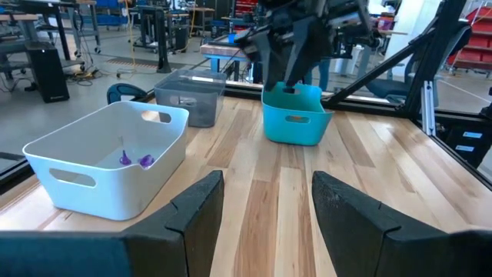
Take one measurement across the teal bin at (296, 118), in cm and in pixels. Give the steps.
True size ≈ 13.0 cm
Edge pixels: (264, 111), (331, 117)
Size in the image = √((331 - 264)² + (117 - 111)²) = 67 px
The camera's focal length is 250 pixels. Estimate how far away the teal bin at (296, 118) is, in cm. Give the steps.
Distance = focal length · true size / size in the image = 250 · 13.0 / 67 = 48.5 cm
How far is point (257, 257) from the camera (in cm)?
27.7
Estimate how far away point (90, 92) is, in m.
3.324
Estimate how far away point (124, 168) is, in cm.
26.9
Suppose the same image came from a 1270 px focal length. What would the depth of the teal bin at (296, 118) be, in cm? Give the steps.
Distance = focal length · true size / size in the image = 1270 · 13.0 / 67 = 246.4 cm
